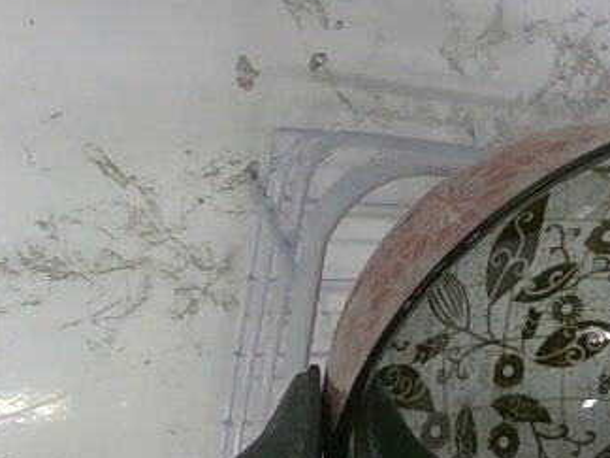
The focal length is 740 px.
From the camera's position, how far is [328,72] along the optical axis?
259mm

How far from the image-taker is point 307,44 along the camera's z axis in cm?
25.4

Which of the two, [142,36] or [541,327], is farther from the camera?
[142,36]

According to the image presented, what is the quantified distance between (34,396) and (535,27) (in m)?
0.230

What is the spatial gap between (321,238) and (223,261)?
0.126ft

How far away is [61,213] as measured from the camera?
24.7 cm

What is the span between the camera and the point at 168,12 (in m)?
0.236

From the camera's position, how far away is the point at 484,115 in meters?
0.286

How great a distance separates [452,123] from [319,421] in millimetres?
188

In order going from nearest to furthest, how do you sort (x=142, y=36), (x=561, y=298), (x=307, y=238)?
1. (x=561, y=298)
2. (x=142, y=36)
3. (x=307, y=238)

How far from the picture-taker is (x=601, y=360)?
18.1 cm

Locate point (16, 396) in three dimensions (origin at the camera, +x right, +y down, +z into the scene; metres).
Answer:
(-0.103, 0.060, 0.264)

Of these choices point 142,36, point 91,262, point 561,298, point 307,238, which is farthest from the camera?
point 307,238

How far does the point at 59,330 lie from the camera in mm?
261

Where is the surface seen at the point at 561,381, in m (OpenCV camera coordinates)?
(0.066, 0.039, 0.182)

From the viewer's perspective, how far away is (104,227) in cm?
25.3

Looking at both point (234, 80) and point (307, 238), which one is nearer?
point (234, 80)

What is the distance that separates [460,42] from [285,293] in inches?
4.47

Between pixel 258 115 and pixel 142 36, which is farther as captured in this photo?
pixel 258 115

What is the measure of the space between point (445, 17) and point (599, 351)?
0.138 meters

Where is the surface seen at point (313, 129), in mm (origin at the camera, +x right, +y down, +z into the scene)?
(3, -35, 265)

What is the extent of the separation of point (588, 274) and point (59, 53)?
165mm

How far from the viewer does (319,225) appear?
27.9 centimetres
